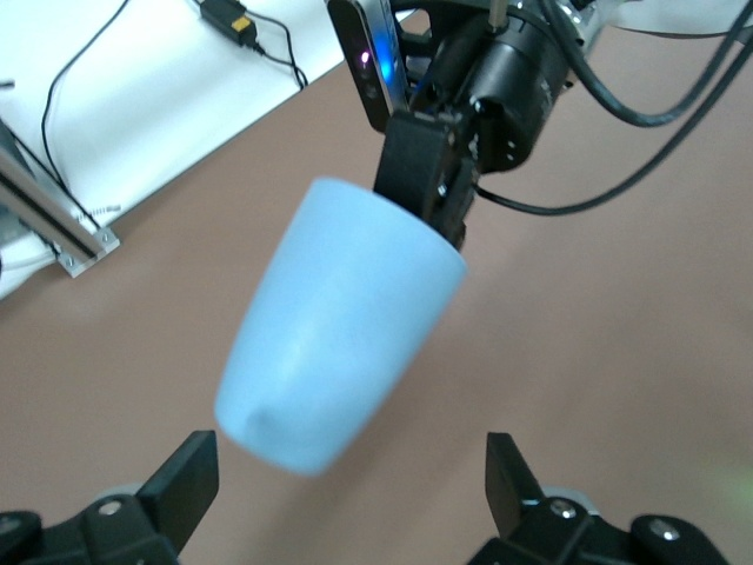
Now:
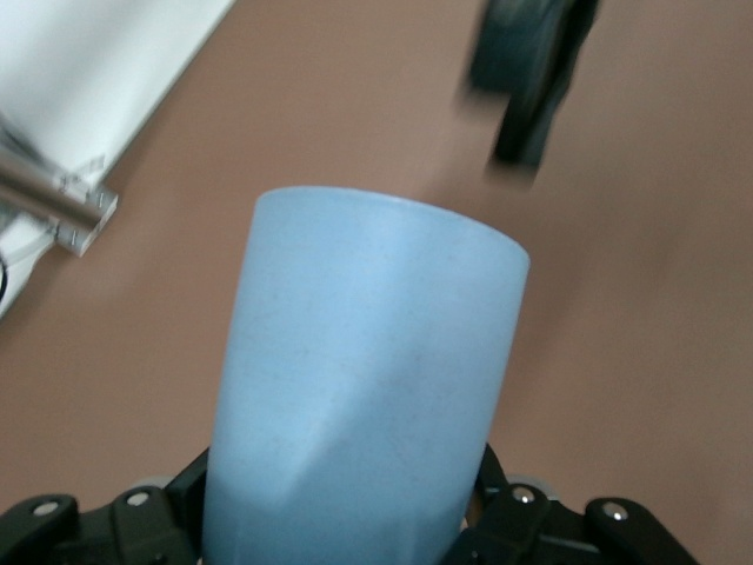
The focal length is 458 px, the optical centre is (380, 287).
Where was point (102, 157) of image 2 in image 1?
[118, 206]
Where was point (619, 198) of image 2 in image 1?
[540, 338]
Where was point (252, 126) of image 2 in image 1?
[251, 207]
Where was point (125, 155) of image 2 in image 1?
[139, 205]
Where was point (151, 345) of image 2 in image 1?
[106, 370]
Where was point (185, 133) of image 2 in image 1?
[194, 199]
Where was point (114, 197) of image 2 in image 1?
[116, 240]
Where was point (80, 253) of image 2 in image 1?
[74, 274]
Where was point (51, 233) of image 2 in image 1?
[54, 252]
